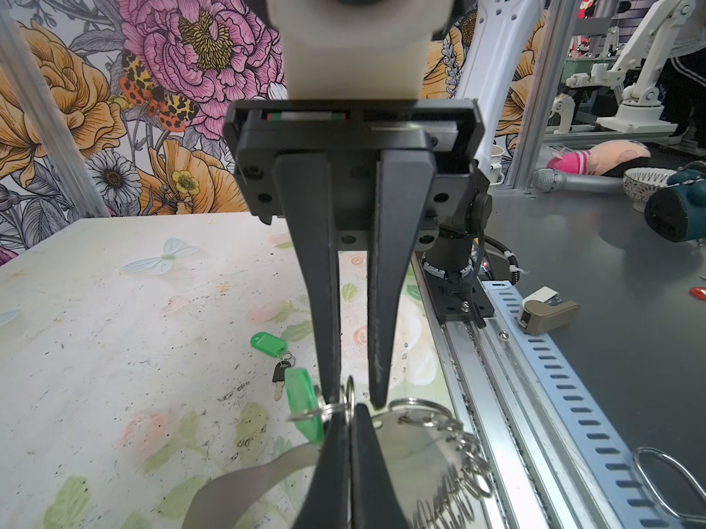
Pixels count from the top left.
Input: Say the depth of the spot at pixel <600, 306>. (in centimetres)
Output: 37.6 centimetres
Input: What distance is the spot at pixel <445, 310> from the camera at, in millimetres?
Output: 374 millimetres
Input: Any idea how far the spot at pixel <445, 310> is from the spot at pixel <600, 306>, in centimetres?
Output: 19.6 centimetres
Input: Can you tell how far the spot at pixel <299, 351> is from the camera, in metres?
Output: 0.343 metres
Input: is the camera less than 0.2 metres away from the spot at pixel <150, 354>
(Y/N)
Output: N
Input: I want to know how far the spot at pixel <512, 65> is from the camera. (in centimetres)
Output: 33.7 centimetres
